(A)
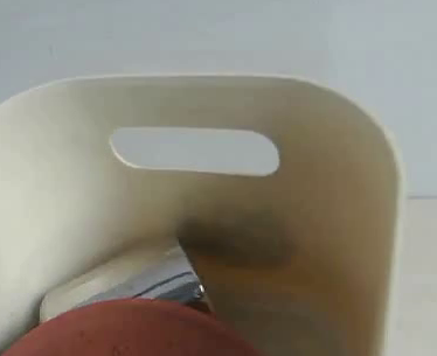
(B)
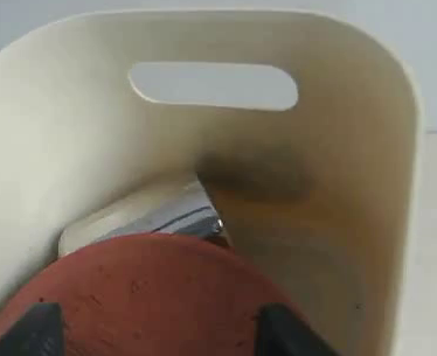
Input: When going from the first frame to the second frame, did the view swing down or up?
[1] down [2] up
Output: [1] down
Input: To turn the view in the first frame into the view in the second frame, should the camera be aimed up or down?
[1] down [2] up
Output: [1] down
